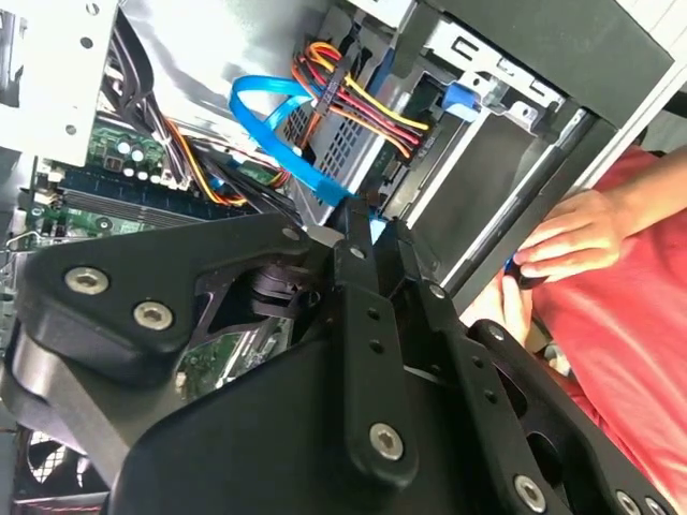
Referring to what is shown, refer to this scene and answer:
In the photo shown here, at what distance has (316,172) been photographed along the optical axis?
0.162 m

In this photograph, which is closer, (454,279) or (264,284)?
(264,284)

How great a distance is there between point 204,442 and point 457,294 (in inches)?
8.60

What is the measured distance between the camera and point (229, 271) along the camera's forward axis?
0.091 m

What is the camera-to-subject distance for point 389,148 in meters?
0.210

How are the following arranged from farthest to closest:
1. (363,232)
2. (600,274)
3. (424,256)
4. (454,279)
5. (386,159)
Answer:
(600,274) → (424,256) → (454,279) → (386,159) → (363,232)

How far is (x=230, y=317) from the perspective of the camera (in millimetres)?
102

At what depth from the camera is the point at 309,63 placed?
18.6 cm

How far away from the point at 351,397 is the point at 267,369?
1.7 centimetres

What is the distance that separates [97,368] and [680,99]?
0.973m

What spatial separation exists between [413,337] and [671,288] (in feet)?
2.298

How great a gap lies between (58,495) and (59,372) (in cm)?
32.8

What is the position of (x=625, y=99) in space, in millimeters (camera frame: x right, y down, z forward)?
(134, -74, 199)

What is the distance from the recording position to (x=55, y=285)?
0.065 metres

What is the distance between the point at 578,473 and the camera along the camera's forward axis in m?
0.084

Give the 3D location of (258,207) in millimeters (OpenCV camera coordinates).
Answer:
(-56, -32, 288)

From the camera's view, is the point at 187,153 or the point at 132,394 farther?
the point at 187,153

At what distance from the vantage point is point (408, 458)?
6.2cm

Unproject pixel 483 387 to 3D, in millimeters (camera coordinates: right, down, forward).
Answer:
(28, 26, 84)

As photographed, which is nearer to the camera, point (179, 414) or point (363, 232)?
point (179, 414)

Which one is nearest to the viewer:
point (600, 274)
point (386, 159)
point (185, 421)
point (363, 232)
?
point (185, 421)

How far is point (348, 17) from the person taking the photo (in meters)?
0.264

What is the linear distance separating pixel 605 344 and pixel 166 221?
2.313ft
